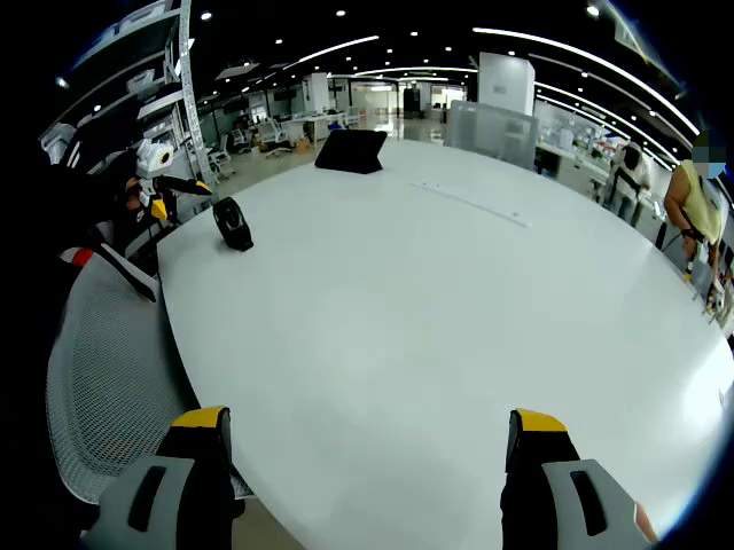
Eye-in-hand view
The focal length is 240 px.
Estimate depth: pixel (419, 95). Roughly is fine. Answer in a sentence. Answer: The range from the camera to pixel (419, 95) is 424 centimetres.
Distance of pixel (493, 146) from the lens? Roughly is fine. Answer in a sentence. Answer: From the lens, pixel (493, 146) is about 88 centimetres away.
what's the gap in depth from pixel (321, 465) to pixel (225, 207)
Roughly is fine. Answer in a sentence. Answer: Compared with pixel (321, 465), pixel (225, 207) is farther from the lens by 21 centimetres.
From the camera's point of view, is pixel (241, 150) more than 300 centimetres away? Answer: yep
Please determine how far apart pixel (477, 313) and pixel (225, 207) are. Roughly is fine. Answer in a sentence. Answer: From pixel (477, 313) to pixel (225, 207) it is 44 centimetres.
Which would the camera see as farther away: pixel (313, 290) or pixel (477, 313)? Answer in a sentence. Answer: Between pixel (313, 290) and pixel (477, 313), the one lying at greater depth is pixel (313, 290).
